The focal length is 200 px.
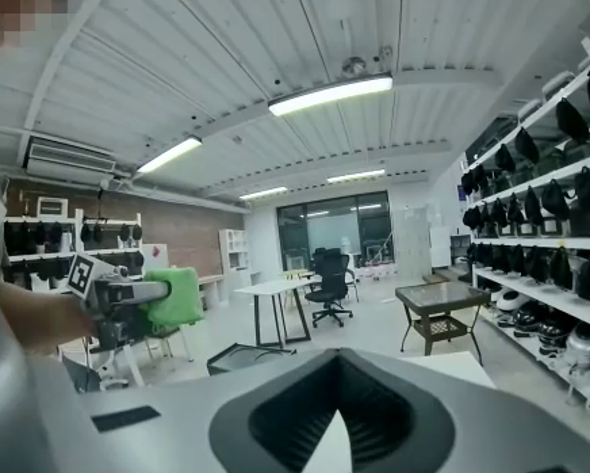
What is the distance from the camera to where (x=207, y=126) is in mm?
2651

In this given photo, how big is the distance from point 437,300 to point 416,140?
3.252 metres

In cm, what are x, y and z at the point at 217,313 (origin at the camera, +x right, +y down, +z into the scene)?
(-168.9, 159.5, 416.4)

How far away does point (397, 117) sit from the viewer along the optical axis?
2.565 meters

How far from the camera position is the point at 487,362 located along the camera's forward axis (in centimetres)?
101.0

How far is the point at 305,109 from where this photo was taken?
2.500 metres

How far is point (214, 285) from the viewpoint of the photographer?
188.50 inches

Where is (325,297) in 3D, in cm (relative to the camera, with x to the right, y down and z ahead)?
(40.5, 84.5, 272.7)

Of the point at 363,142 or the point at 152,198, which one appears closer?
the point at 363,142

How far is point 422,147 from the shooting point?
10.766ft

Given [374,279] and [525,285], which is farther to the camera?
[374,279]

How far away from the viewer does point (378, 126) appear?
2.870 meters

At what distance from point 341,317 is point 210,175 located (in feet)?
12.995

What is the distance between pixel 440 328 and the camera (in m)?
1.362

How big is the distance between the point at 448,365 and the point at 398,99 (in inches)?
115.62

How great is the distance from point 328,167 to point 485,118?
9.472 feet

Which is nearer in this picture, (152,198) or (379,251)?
(152,198)
